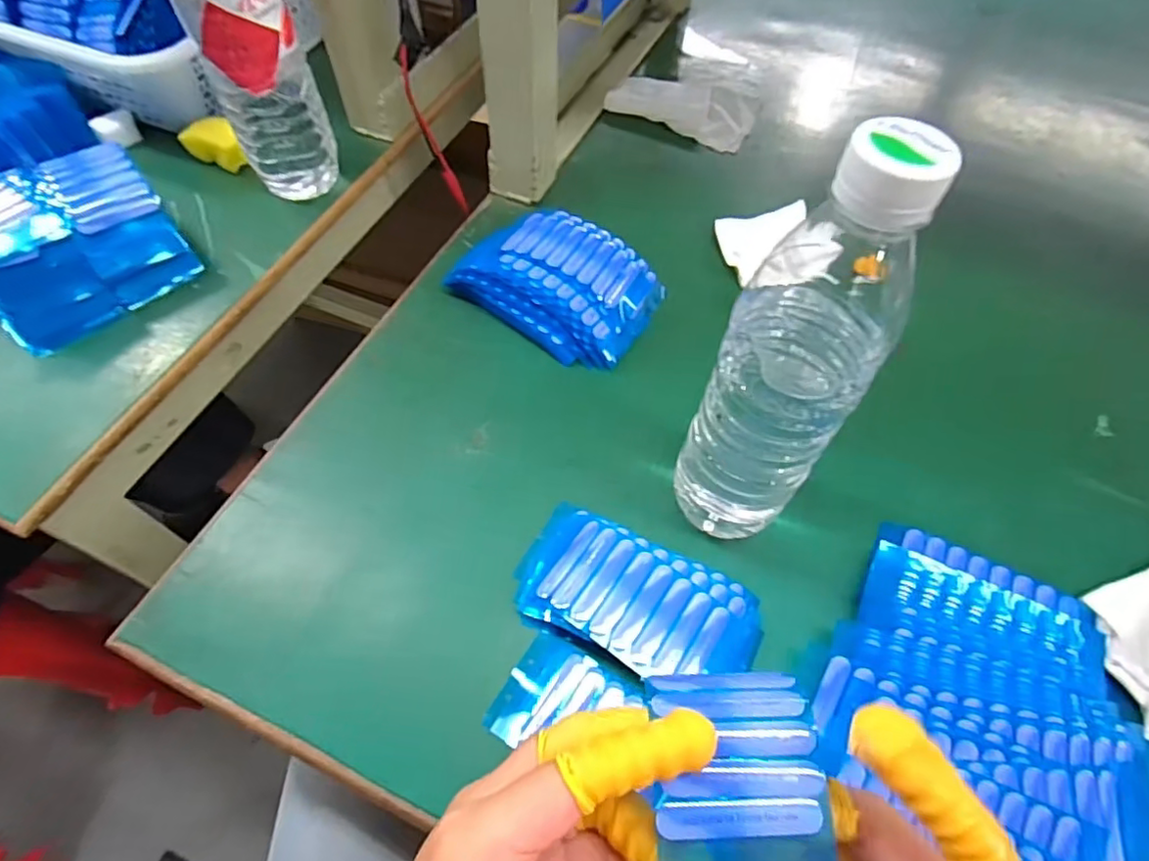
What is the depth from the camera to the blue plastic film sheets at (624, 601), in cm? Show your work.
Edges: (526, 551), (752, 659)
Actual size across the view ~ 13.2 cm
Apparent size = sqrt((752 - 526)**2 + (659 - 551)**2) = 250 px
Focal length ~ 610 px
Distance from the camera = focal length * actual size / apparent size = 610 * 13.2 / 250 = 32.2 cm
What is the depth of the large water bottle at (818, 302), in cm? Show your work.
Edges: (936, 126), (690, 523)
Actual size across the view ~ 21.1 cm
Apparent size = sqrt((936 - 690)**2 + (523 - 126)**2) = 467 px
Distance from the camera = focal length * actual size / apparent size = 610 * 21.1 / 467 = 27.6 cm
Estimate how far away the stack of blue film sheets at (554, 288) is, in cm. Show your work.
Edges: (487, 236), (640, 335)
Actual size across the view ~ 13.0 cm
Apparent size = sqrt((640 - 487)**2 + (335 - 236)**2) = 182 px
Distance from the camera = focal length * actual size / apparent size = 610 * 13.0 / 182 = 43.6 cm
